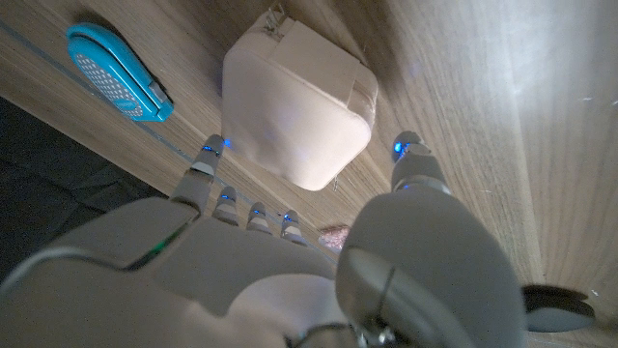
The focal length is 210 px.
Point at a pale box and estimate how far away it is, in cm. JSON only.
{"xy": [294, 101], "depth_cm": 12.3}
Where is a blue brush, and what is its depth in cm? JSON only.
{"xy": [119, 72], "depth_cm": 19.2}
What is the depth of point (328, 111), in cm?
12.2
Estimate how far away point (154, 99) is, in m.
0.219
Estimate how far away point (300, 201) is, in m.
0.333
